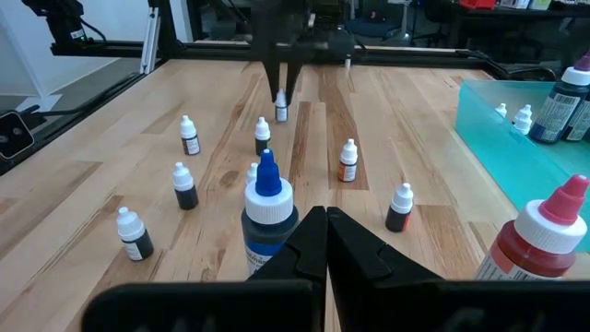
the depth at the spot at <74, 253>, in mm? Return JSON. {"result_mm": 248}
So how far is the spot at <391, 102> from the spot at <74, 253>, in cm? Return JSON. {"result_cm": 47.6}
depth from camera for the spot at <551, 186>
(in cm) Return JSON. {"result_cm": 25.1}
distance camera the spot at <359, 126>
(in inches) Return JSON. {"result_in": 17.5}
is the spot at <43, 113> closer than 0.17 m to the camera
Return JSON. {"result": false}
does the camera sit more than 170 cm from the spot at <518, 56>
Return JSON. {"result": true}
